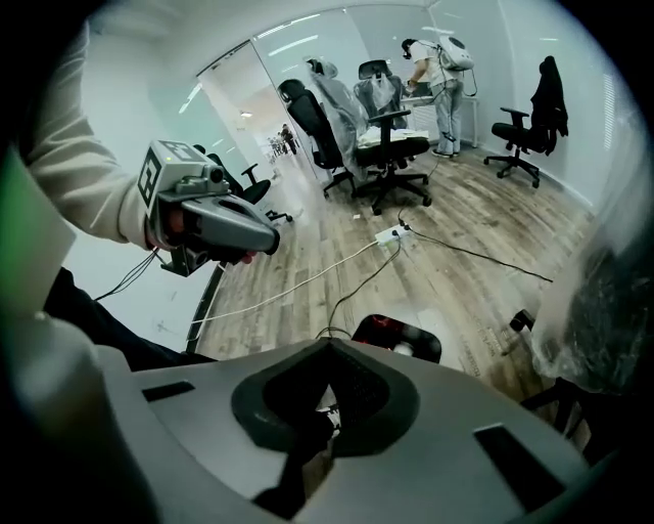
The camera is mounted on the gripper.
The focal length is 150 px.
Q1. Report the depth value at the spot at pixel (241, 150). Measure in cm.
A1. That's 241.9 centimeters.

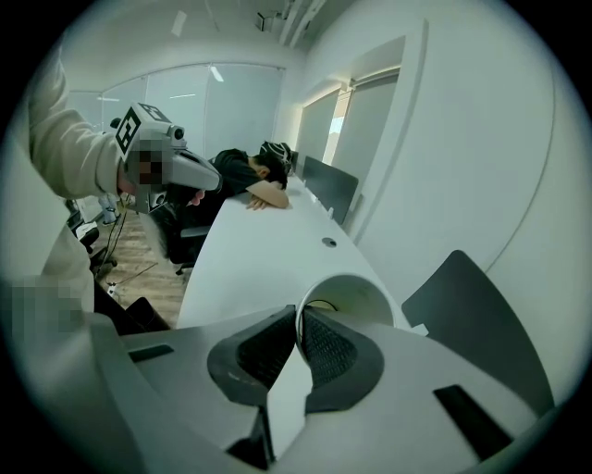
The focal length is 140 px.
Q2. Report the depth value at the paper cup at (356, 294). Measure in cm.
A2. That's 12.0 centimeters.

